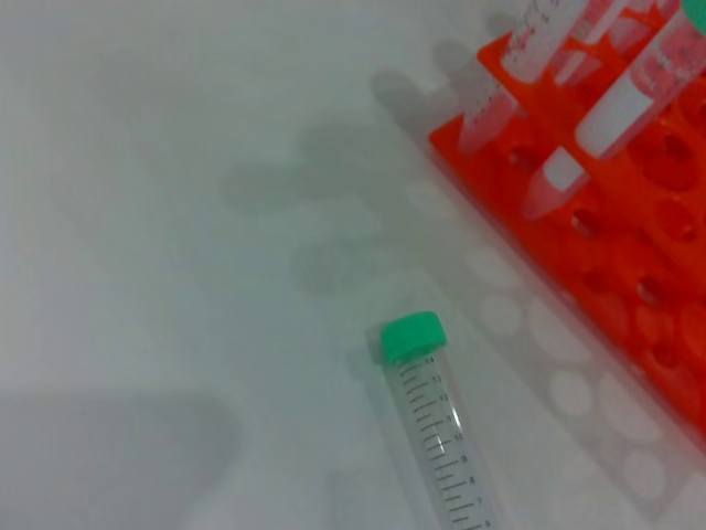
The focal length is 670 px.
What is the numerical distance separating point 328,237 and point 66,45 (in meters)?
0.118

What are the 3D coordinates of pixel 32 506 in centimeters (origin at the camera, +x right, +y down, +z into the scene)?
(-8.4, 6.3, 18.1)

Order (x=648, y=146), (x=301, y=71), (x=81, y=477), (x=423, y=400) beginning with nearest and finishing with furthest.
(x=81, y=477), (x=423, y=400), (x=648, y=146), (x=301, y=71)

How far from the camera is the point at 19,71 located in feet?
0.779

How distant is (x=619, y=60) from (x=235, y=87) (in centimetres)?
14.2

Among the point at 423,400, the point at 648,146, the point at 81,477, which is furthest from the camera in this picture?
the point at 648,146

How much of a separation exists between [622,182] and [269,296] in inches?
4.73

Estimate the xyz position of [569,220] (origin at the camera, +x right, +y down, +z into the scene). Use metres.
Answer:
(0.087, -0.019, 0.263)

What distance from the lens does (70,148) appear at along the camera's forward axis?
230mm

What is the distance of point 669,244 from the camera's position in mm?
208

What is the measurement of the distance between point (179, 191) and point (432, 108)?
0.373ft

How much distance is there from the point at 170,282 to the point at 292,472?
0.072 metres

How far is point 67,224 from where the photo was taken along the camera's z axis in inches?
8.58

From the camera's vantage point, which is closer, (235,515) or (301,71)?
(235,515)

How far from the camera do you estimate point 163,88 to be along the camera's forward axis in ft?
0.823

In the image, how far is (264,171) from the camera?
0.810ft

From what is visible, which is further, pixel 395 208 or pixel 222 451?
pixel 395 208

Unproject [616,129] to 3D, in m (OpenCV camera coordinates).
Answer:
(0.082, -0.042, 0.207)

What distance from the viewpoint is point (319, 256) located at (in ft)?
0.780

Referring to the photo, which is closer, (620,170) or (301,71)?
(620,170)

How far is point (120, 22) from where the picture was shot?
0.259 metres

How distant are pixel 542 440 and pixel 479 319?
0.151 ft

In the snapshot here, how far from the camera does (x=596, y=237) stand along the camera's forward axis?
0.865 feet
